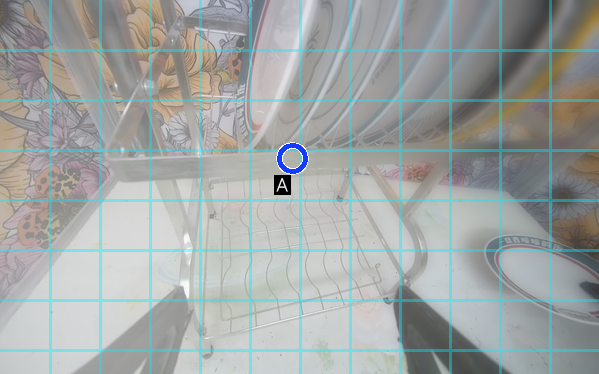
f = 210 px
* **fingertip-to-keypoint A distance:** 2.4 inches
